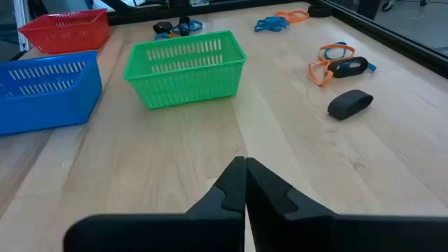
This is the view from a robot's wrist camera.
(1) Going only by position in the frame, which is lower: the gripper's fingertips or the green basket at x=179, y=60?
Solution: the gripper's fingertips
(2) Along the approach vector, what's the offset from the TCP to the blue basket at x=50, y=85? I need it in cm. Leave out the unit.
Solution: 25.3
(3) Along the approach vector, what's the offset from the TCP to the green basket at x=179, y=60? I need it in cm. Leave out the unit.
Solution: 28.3
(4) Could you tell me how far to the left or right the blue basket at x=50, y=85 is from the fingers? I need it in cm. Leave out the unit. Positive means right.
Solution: -28.2
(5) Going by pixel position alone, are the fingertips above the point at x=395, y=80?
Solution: no
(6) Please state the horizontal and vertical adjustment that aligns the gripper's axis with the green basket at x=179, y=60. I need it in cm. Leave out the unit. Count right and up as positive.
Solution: [-8.4, 2.9]
